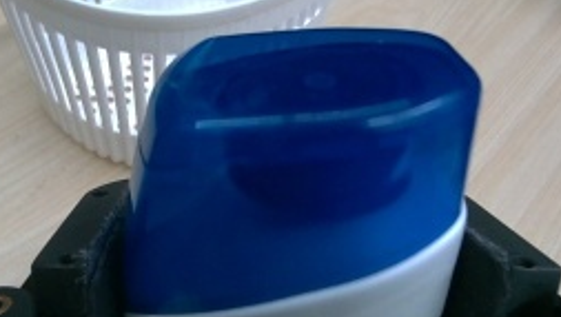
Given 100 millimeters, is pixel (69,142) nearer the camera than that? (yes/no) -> No
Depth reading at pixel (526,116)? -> Maybe 314 millimeters.
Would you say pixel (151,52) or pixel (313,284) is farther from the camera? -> Pixel (151,52) is deeper.
